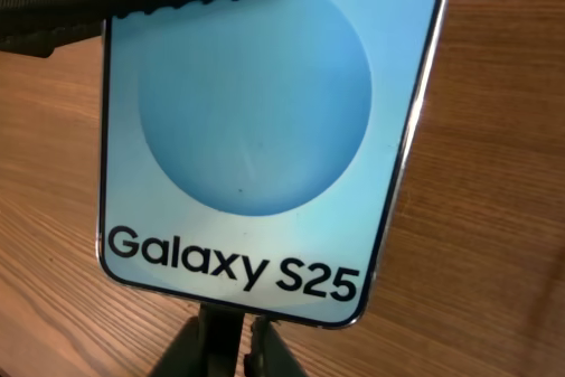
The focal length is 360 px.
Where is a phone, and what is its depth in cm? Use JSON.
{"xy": [262, 91], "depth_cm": 7.4}
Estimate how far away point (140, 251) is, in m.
0.09
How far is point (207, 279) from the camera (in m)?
0.08
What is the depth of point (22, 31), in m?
0.09
